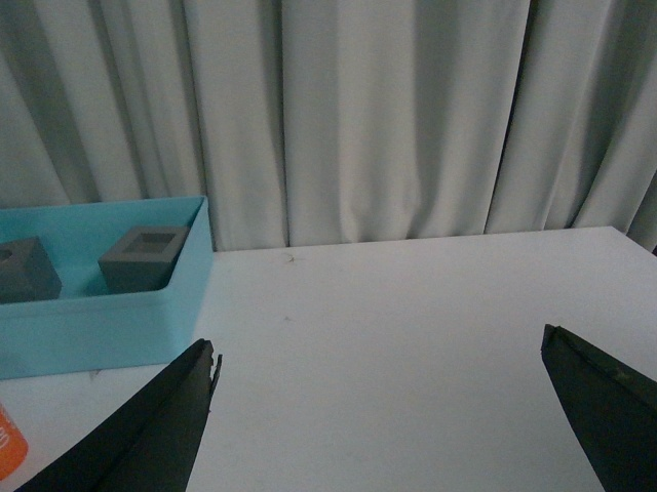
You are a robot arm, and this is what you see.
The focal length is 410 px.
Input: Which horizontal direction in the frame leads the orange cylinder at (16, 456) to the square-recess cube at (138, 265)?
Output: Right
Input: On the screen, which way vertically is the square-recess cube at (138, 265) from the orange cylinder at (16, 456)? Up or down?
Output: Up
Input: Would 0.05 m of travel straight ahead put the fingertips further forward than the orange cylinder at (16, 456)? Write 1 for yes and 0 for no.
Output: 0
